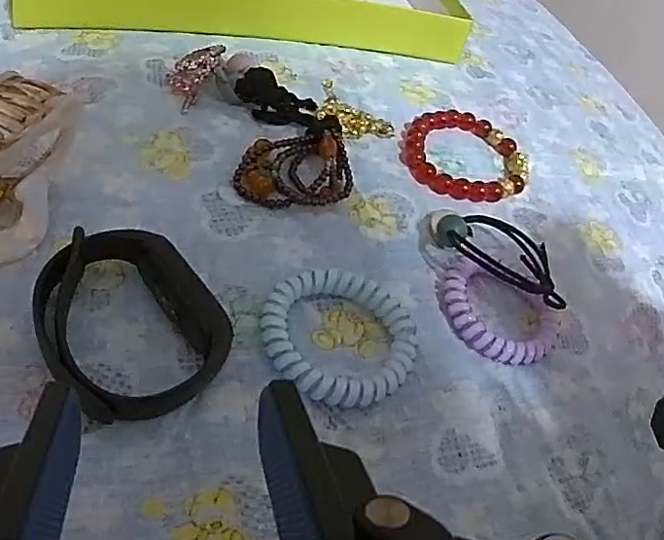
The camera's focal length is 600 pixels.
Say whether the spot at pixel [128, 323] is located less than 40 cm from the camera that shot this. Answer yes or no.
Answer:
Yes
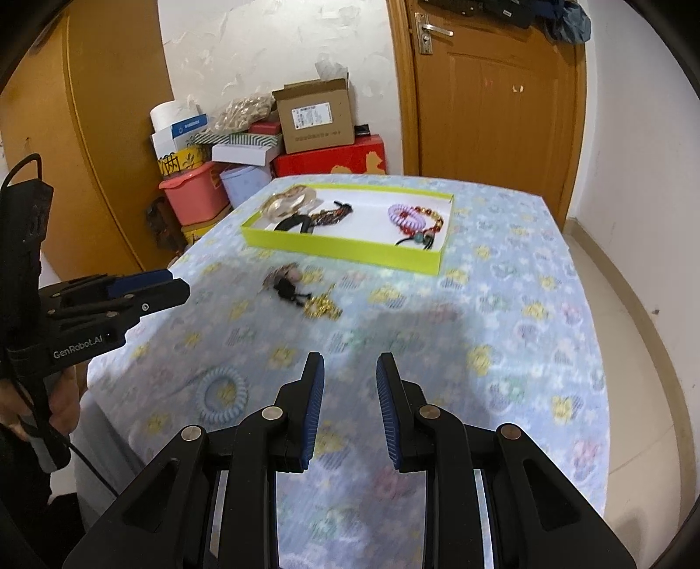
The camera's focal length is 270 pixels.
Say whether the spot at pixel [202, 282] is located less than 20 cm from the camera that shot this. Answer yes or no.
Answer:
No
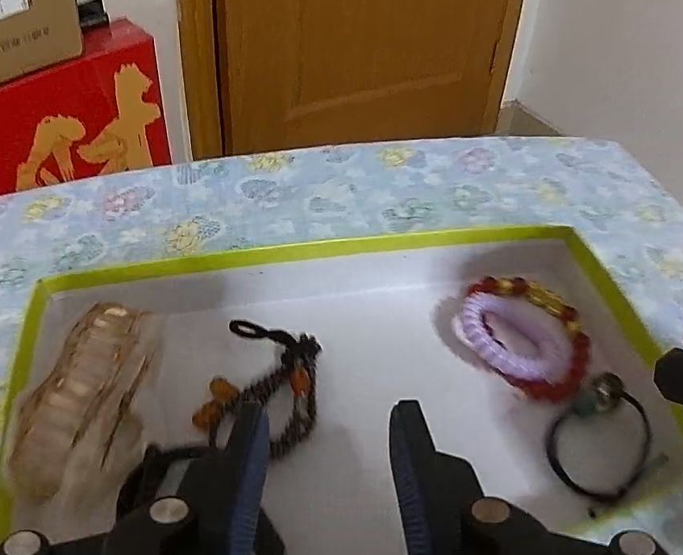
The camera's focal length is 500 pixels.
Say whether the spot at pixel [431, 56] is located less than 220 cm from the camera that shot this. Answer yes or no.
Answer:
Yes
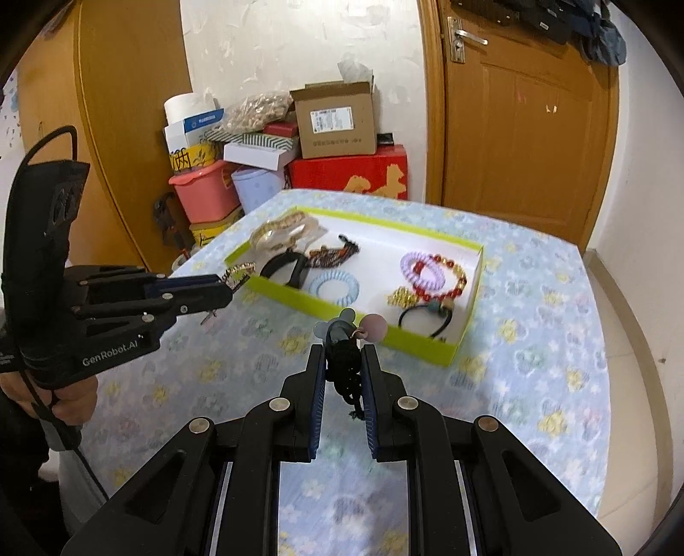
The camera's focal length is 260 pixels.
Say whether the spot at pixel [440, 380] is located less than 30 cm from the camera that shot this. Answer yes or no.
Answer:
Yes
